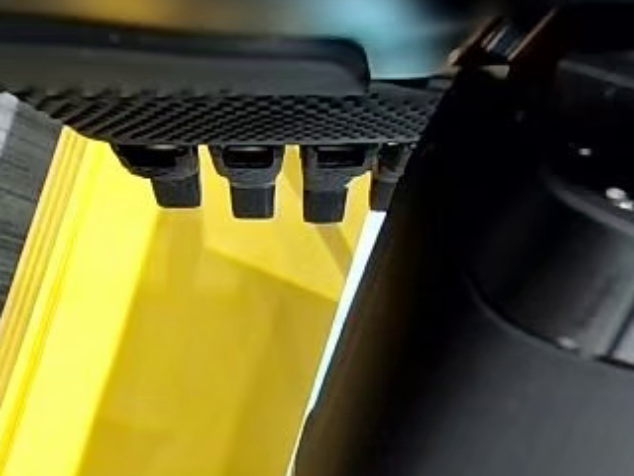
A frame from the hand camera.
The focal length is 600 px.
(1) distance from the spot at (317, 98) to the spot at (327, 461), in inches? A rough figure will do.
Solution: roughly 2in
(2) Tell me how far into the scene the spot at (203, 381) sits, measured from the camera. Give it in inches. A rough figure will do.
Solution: Its depth is about 26in.
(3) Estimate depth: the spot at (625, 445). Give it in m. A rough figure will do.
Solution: About 0.06m.
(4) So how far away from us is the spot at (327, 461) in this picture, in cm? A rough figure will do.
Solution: 7cm.
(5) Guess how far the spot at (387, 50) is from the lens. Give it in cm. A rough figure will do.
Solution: It's roughly 6cm from the lens.
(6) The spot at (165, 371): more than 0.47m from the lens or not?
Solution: yes
